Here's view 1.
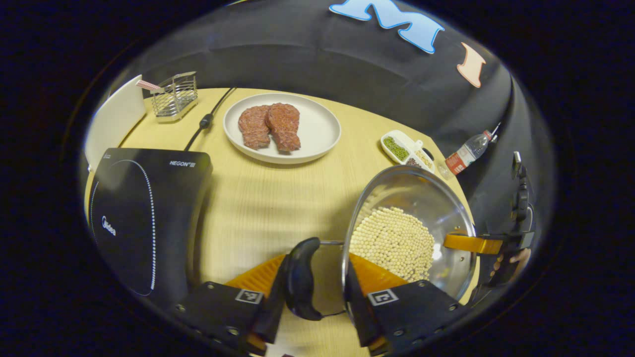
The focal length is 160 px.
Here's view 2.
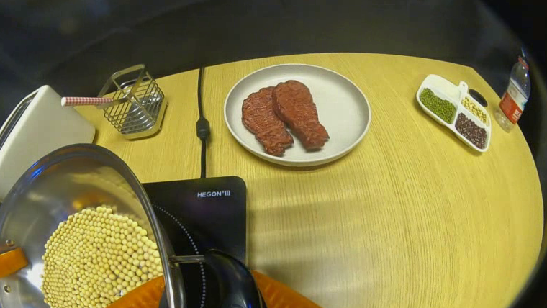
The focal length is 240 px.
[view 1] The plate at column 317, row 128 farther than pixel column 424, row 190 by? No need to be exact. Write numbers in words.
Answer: Ninety-three millimetres
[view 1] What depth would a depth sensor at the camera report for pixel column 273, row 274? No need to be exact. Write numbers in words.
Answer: Ninety-four millimetres
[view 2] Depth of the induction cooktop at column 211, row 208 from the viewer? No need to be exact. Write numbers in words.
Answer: Two hundred eight millimetres
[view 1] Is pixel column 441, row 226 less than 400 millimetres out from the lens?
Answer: Yes
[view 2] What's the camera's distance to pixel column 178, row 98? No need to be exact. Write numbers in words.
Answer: Three hundred eighty-eight millimetres
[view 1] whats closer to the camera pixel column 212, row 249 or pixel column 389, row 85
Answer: Pixel column 212, row 249
